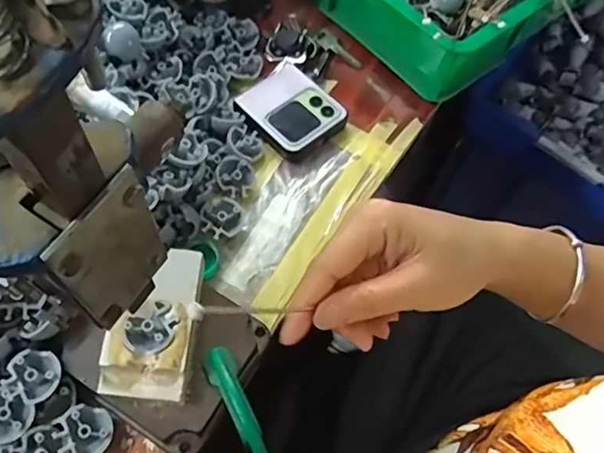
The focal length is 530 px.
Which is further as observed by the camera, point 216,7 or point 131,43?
point 216,7

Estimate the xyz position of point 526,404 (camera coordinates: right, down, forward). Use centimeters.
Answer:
(12.1, 9.7, 29.7)

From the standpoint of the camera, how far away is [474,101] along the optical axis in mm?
872

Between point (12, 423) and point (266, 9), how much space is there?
1.608ft

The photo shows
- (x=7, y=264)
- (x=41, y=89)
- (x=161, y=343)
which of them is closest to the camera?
(x=41, y=89)

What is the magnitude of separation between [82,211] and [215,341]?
0.211 metres

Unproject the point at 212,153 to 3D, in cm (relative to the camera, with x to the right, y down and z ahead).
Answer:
(-8.4, -6.8, 48.9)

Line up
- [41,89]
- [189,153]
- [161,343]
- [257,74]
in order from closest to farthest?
1. [41,89]
2. [161,343]
3. [189,153]
4. [257,74]

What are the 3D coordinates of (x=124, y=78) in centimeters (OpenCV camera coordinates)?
(-16.3, -13.5, 47.2)

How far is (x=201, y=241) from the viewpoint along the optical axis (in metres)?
0.448

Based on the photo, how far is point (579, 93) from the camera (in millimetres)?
924

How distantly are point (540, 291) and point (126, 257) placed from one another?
0.242 m

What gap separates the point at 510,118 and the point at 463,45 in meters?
0.445

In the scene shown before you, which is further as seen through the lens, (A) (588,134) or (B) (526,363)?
(A) (588,134)

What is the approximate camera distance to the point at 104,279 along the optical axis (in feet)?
0.792

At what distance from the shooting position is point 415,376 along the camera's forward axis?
20.13 inches

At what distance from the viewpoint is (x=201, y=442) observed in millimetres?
378

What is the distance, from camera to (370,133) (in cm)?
53.8

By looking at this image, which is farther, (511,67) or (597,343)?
(511,67)

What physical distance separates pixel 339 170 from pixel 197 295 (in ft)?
0.655

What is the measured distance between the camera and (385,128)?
54.6 centimetres

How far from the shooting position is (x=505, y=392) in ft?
1.658

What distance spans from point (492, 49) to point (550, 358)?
0.967 feet
